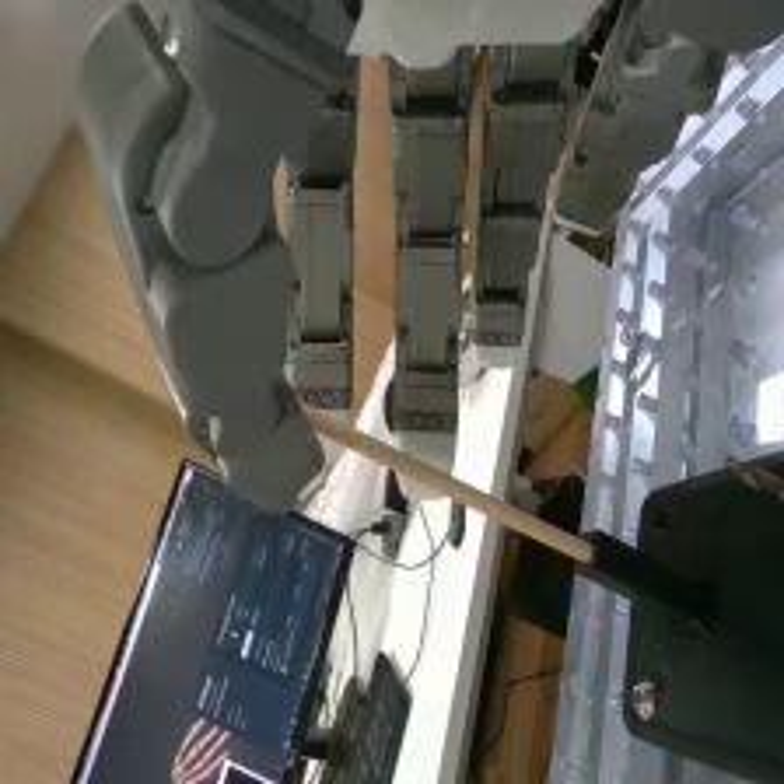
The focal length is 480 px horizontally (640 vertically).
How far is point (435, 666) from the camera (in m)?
0.55
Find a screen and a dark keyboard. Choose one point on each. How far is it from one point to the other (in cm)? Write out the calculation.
Screen: pixel (229, 614), depth ≈ 80.8 cm
Dark keyboard: pixel (376, 722), depth ≈ 64.5 cm
Gap across the image ≈ 26.1 cm
Depth gap = 80.8 - 64.5 = 16.3 cm
Distance = √(gap across the image² + depth gap²) = √(26.1² + 16.3²) = 30.8 cm
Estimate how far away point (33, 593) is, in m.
2.17
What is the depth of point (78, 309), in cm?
249.9
